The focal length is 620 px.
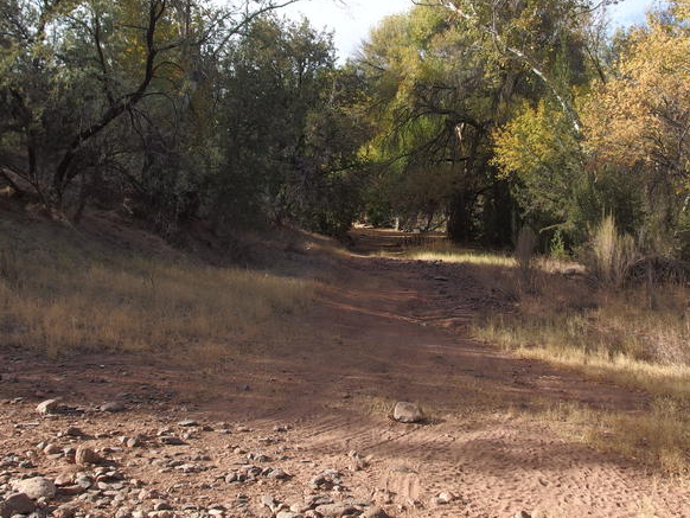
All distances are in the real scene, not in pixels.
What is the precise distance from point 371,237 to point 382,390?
1254 inches

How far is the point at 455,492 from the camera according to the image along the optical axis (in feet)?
16.1

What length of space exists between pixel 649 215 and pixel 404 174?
1456 cm

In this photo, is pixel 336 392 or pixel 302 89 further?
pixel 302 89

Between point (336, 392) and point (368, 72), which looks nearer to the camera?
point (336, 392)

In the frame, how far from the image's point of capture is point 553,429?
6618mm

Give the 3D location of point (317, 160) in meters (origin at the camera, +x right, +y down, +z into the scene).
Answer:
(-1.14, -4.04, 25.29)

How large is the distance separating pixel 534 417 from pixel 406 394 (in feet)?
5.22

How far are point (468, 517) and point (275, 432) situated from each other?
7.58 feet

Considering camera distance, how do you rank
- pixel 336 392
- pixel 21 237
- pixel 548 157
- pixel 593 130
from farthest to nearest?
pixel 548 157 > pixel 593 130 > pixel 21 237 > pixel 336 392

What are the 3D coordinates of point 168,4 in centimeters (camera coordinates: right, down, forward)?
(-474, -686, 1644)

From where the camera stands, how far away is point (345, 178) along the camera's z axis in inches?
1109

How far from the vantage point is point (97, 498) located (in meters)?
4.14

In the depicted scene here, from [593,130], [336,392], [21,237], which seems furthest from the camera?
[593,130]

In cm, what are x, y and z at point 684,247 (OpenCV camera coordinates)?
(975, -35, 1776)

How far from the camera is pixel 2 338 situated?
8180 millimetres

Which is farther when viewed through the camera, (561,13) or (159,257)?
(561,13)

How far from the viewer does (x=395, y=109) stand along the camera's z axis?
2988cm

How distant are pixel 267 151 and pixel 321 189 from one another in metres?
6.84

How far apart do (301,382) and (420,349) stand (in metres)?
3.29

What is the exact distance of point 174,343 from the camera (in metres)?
9.29

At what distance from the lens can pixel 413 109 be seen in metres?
29.9

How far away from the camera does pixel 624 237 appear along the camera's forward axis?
17712mm
